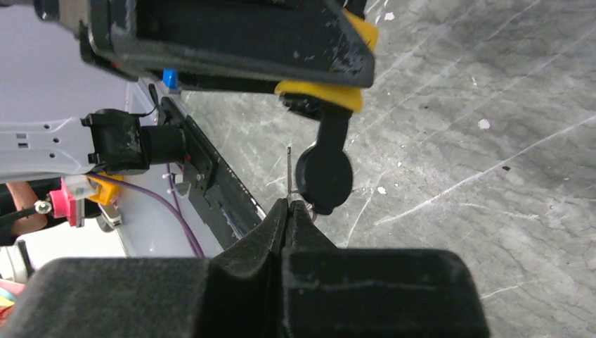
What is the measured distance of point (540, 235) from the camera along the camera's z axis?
191 millimetres

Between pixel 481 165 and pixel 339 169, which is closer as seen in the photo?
pixel 339 169

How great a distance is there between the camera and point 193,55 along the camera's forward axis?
0.084 m

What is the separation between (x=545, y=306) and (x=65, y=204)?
60.21 inches

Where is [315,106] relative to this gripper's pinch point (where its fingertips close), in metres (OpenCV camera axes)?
(0.010, -0.042, -0.029)

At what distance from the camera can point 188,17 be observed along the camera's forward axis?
0.292 ft

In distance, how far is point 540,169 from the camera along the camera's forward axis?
186mm

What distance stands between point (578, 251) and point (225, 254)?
0.688ft

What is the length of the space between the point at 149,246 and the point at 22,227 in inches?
39.35

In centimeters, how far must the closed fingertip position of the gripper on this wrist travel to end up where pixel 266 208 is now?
24.2

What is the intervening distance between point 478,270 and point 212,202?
0.369 m

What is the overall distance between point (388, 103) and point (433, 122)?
0.136 feet

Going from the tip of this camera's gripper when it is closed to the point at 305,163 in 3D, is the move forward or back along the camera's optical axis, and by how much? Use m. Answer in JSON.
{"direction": "back", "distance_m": 0.045}

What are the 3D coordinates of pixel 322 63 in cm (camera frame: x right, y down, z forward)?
(0.6, -3.6, 10.5)

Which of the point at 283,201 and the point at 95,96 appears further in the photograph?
the point at 95,96

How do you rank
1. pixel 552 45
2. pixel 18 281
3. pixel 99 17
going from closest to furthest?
pixel 99 17 → pixel 552 45 → pixel 18 281

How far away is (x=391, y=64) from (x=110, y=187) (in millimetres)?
783

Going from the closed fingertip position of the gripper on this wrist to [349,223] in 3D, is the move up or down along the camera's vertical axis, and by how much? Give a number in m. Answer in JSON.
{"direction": "down", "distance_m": 0.035}

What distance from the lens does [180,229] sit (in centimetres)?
57.4

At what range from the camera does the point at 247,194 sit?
409mm

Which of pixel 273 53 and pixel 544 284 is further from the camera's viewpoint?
pixel 544 284

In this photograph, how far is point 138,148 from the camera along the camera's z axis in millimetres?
427

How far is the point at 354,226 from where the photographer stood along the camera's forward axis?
0.292 meters

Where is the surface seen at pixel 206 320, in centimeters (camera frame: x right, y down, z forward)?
(-1.1, 1.7, 3.3)

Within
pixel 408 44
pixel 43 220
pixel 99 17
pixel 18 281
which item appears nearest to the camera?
pixel 99 17

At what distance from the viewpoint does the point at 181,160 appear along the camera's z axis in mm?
501

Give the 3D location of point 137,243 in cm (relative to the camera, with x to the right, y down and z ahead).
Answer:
(-42.9, 19.7, 78.2)
